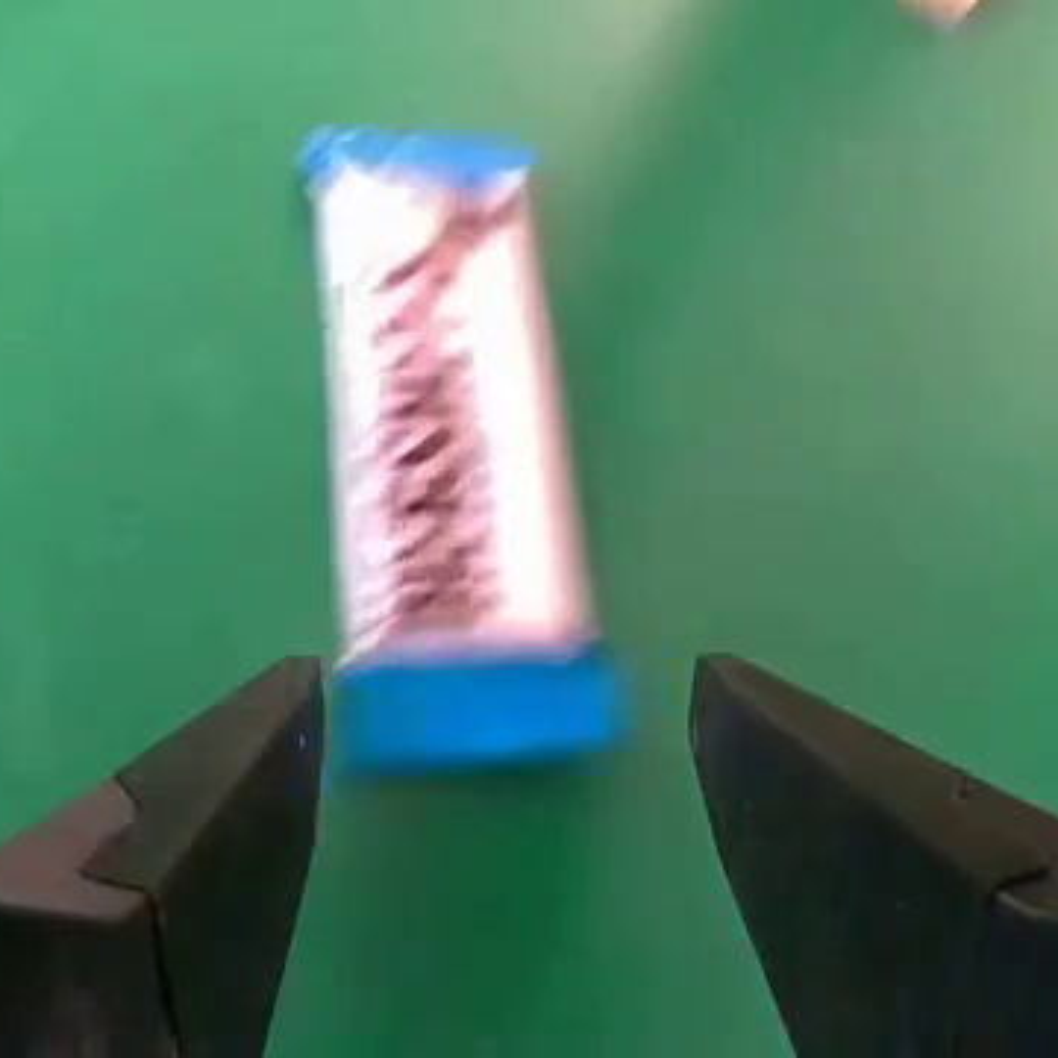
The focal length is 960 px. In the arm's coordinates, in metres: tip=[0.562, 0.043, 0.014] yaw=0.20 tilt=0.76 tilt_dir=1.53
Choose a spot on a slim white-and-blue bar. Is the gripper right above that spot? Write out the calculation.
Slim white-and-blue bar: pixel (454, 442)
Spot straight below the gripper: (492, 722)
Error right in the image ≈ -0.005 m
Error up in the image ≈ 0.038 m
Image right, in the arm's axes = (cos(yaw), sin(yaw)) = (cos(0.20), sin(0.20)) = (0.980, 0.199)
Image up, in the arm's axes = (-sin(yaw), cos(yaw)) = (-0.199, 0.980)
Move = error right × image right + error up × image up = -0.005 × (0.980, 0.199) + 0.038 × (-0.199, 0.980) = (-0.012, 0.036) m
New position = tip + move = (0.562, 0.043) + (-0.012, 0.036) = (0.550, 0.079) m
Distance to move = √((-0.012)² + 0.036²) = 0.038 m
Lined up (within 0.02 m)? 0.038 ≥ 0.02, so no
